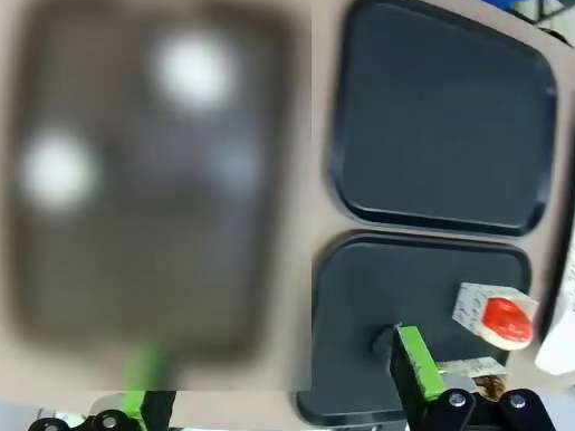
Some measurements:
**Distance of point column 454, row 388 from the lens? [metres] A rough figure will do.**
0.11 metres

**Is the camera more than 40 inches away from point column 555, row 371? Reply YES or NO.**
NO

